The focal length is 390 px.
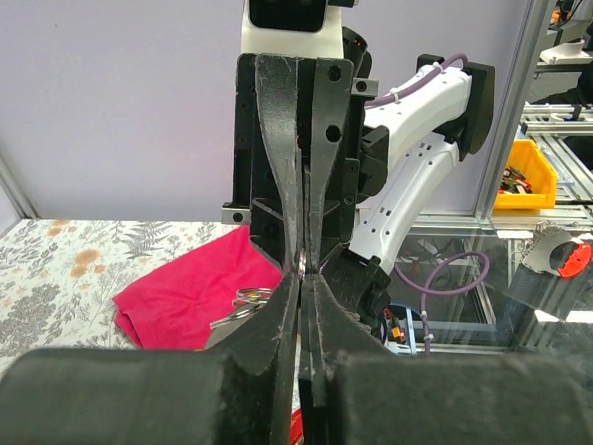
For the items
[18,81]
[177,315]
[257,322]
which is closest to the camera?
[257,322]

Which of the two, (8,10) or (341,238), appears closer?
(341,238)

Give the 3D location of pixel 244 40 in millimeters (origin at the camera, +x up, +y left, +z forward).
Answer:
(97, 28, 210)

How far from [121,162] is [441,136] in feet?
2.116

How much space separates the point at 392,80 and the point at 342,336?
656mm

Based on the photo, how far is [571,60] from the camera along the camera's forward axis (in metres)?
1.395

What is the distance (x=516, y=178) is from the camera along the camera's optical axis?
0.858m

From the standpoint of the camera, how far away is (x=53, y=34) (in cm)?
68.8

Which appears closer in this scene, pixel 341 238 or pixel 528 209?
pixel 341 238

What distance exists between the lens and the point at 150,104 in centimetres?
74.4

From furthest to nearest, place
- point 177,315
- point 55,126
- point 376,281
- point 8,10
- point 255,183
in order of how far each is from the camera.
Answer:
point 55,126
point 8,10
point 177,315
point 376,281
point 255,183

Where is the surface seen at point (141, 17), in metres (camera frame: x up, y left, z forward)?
(0.339, 0.256, 0.655)

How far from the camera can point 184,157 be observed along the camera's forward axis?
80.5cm

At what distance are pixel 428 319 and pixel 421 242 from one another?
18.8 centimetres

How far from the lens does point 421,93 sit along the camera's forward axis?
1.385 ft

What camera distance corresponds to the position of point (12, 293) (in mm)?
701

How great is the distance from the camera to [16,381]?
0.033 m

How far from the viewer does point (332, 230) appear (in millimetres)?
224

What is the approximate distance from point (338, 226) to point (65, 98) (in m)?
0.745

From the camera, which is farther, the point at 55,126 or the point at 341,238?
the point at 55,126

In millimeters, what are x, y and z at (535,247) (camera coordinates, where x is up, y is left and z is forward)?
(-46, -436, 690)

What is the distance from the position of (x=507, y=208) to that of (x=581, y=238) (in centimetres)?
14.1

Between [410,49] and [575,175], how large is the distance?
565 mm
